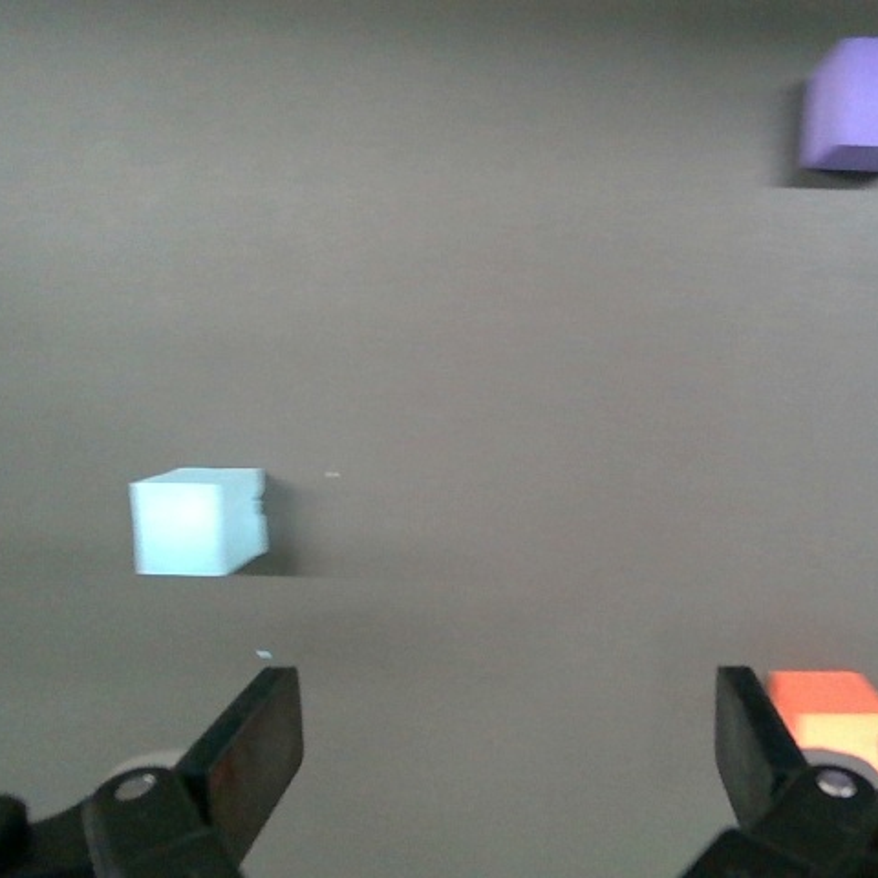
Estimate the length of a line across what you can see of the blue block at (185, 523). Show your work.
Physical size: about 8.7 cm
Endpoints: (132, 523), (267, 523)
Size in the image = 267 - 132 = 135 px
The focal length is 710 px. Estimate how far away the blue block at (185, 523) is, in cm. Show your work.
Depth = focal length * physical size / size in the image = 710 * 8.7 / 135 = 45.8 cm
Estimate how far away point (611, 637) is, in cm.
51.8
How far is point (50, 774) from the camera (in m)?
0.549
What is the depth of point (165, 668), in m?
0.534
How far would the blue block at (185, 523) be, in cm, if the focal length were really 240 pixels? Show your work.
Depth = focal length * physical size / size in the image = 240 * 8.7 / 135 = 15.5 cm
